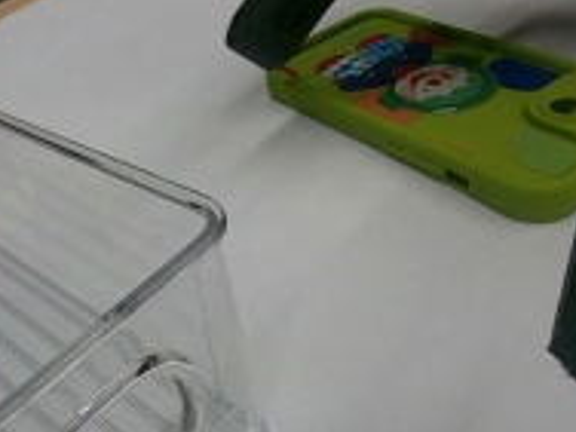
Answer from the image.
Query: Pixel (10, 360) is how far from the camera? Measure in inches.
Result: approx. 7.9 inches
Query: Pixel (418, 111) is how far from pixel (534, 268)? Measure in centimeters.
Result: approx. 8.3 centimeters
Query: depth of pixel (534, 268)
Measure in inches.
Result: approx. 8.1 inches
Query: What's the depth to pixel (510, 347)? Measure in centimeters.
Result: approx. 18.4 centimeters
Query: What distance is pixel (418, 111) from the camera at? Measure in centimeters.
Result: approx. 26.2 centimeters
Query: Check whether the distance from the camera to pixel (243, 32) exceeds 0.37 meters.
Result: no
